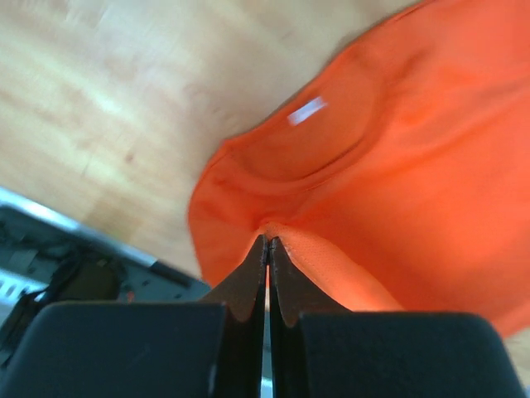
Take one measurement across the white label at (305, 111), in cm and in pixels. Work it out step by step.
True size ≈ 3.5 cm
Endpoints: (290, 122), (322, 100)
Size in the image = √((322 - 290)² + (122 - 100)²) = 39 px
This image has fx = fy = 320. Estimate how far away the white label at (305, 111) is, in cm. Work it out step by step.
Distance from the camera = focal length × true size / size in the image = 320 × 3.5 / 39 = 28.7 cm
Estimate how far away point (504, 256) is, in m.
0.410
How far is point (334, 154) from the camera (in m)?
0.314
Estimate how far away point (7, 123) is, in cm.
25.7
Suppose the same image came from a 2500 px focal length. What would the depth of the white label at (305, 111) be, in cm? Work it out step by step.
Distance from the camera = focal length × true size / size in the image = 2500 × 3.5 / 39 = 224.4 cm
